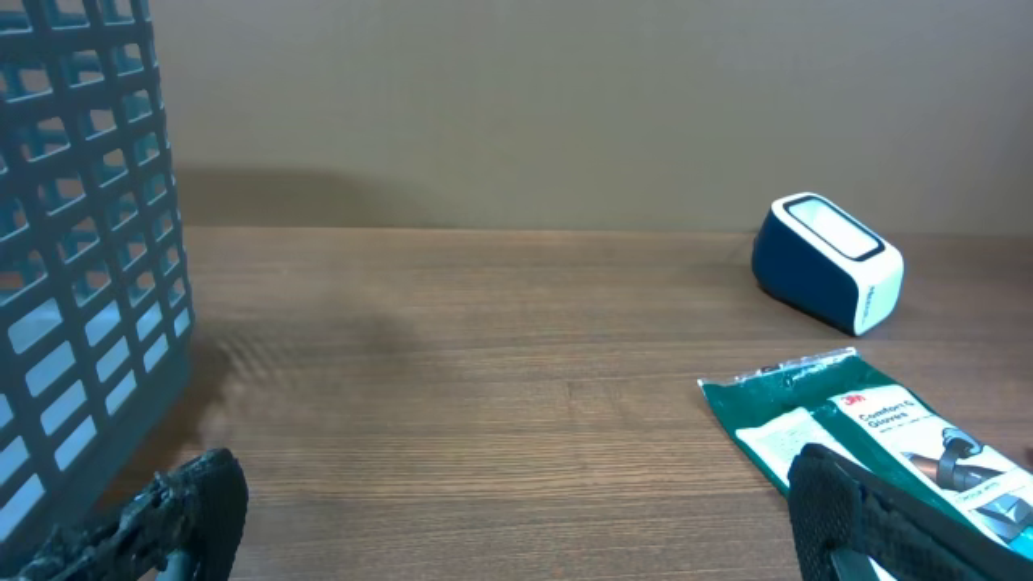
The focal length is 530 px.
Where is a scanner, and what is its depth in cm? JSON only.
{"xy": [827, 263], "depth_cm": 44.8}
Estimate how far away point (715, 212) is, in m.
0.641
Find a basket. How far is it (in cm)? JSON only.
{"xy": [81, 242], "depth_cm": 24.9}
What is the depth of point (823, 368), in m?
0.386
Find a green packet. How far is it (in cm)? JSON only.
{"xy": [854, 428], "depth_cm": 33.0}
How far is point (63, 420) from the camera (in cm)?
24.1
